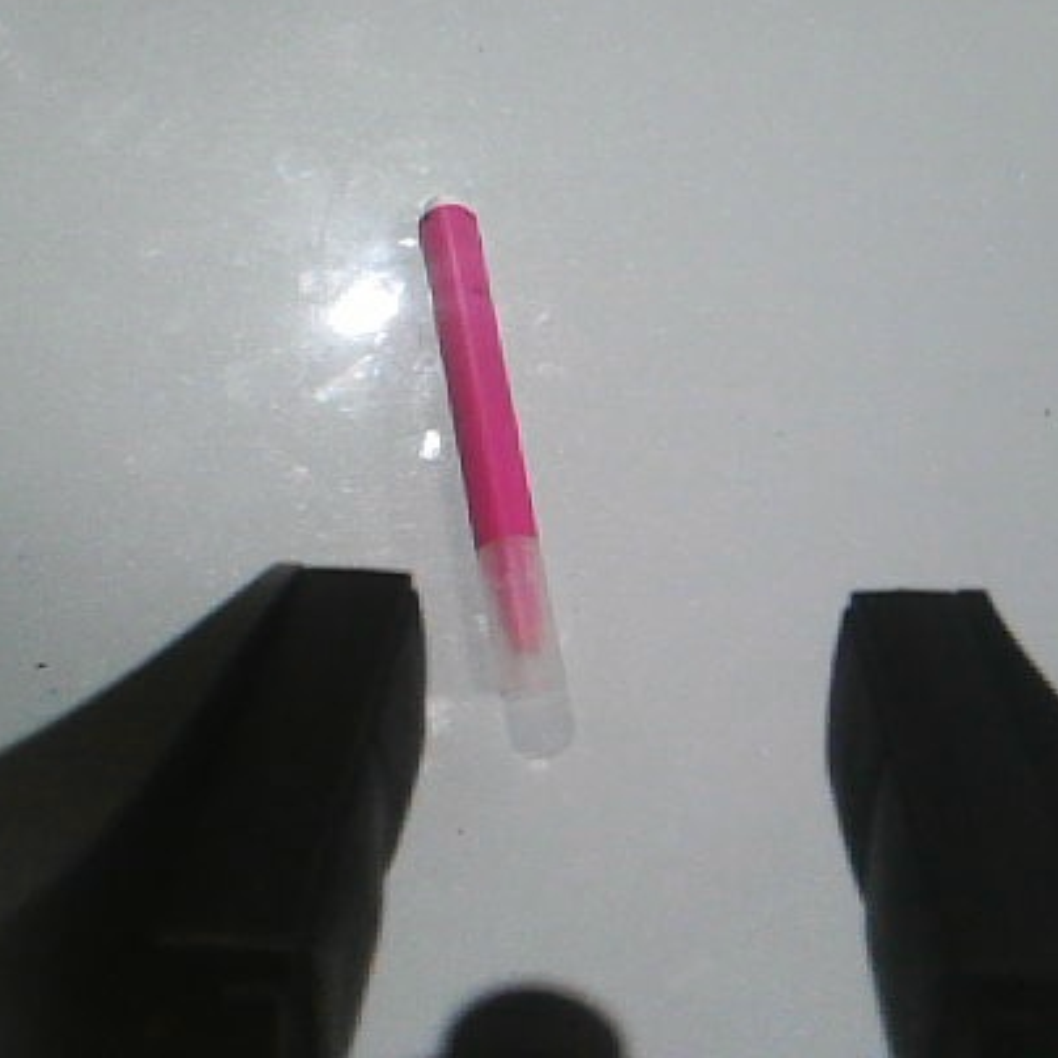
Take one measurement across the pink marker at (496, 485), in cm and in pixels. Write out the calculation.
Real size: about 14.0 cm
Edges: (447, 203), (544, 755)
Size in the image = sqrt((544 - 447)^2 + (755 - 203)^2) = 560 px
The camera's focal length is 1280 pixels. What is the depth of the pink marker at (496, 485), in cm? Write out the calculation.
Depth = focal length * real size / size in the image = 1280 * 14.0 / 560 = 32.0 cm
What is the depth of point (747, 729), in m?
0.30
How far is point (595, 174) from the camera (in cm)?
36.1
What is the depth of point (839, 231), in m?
0.36
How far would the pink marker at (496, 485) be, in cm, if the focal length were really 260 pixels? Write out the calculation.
Depth = focal length * real size / size in the image = 260 * 14.0 / 560 = 6.5 cm
